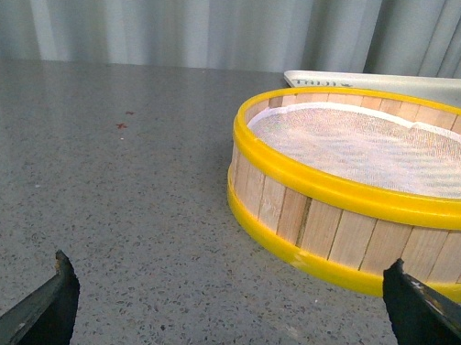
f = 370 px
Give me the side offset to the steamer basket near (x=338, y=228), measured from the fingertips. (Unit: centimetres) right by 7.2
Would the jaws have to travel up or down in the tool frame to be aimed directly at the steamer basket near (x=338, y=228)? down
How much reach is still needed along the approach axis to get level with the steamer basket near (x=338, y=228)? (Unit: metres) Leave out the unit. 0.092
